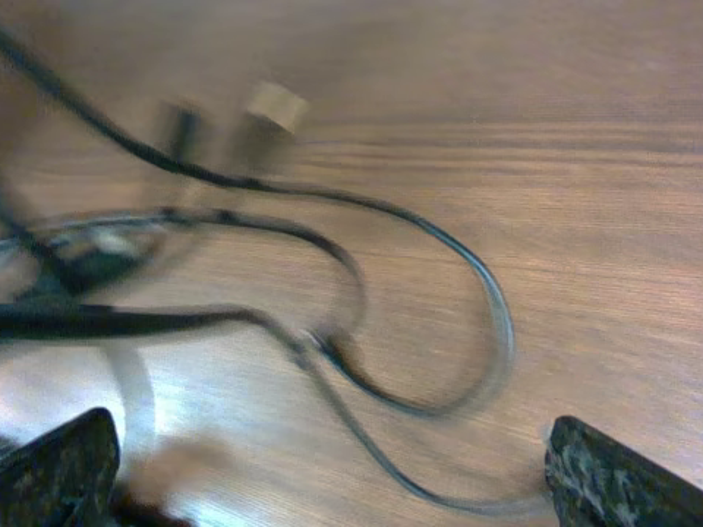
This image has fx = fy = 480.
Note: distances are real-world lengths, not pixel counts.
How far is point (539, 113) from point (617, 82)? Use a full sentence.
The real-world distance between point (539, 113) and point (617, 82) is approximately 5.0 cm.

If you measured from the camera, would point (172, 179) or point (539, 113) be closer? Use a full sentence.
In the depth comparison of point (172, 179) and point (539, 113), the closer one is point (539, 113).

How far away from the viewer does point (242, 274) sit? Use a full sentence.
The depth of point (242, 274) is 42.6 cm.

